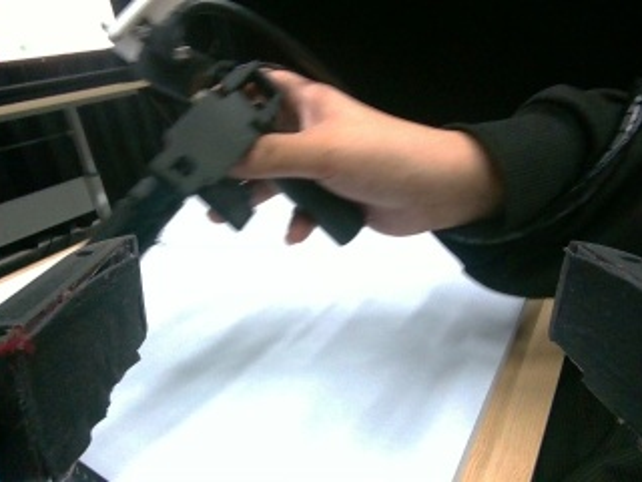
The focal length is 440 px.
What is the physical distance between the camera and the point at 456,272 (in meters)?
0.409

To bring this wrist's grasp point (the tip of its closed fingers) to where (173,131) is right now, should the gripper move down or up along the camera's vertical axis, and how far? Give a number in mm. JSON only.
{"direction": "up", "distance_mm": 56}

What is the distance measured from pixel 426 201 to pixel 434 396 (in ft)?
0.430

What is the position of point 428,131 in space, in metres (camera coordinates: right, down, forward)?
(0.056, -0.058, 0.231)

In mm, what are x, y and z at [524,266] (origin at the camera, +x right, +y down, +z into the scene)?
(121, 15, 263)

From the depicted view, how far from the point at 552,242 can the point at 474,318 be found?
0.114 meters

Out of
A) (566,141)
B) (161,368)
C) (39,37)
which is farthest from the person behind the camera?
(39,37)

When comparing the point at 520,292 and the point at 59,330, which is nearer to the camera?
the point at 59,330

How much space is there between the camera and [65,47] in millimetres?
1616

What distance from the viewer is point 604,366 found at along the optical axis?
0.082 metres

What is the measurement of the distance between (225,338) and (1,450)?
0.970 ft

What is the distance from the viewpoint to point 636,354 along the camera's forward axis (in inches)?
2.94

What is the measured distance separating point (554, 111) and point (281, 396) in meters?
0.239

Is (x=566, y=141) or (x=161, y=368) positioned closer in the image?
(x=566, y=141)

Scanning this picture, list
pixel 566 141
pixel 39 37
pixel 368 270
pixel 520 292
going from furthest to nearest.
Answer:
1. pixel 39 37
2. pixel 368 270
3. pixel 520 292
4. pixel 566 141

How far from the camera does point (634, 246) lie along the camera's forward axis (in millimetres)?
243

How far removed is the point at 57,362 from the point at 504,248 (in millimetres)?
241

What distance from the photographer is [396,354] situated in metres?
0.317

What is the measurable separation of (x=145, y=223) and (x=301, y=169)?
78mm

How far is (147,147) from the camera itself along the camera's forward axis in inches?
91.00

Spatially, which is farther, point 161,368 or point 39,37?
point 39,37

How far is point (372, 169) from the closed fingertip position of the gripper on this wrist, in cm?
11.2

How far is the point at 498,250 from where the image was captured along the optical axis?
259 millimetres

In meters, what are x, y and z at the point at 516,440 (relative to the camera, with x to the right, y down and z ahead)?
(0.114, 0.116, 0.256)

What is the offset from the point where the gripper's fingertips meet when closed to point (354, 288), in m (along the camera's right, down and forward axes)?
(0.024, 0.036, 0.288)

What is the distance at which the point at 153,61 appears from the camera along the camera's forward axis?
207 millimetres

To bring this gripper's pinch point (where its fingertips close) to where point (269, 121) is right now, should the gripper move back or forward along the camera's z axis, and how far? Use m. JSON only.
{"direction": "forward", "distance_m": 0.100}
